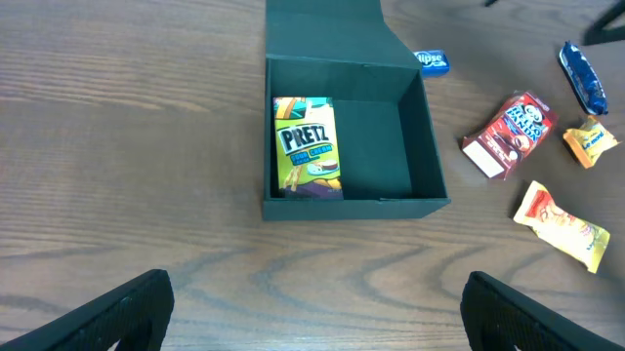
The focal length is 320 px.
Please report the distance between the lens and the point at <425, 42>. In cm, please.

53.7 cm

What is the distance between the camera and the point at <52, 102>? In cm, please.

39.8 cm

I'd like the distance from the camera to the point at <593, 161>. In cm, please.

46.9 cm

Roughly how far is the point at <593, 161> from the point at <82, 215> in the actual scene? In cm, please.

69.2 cm

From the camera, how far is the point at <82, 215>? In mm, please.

354 mm

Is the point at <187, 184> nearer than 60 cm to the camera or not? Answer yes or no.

yes

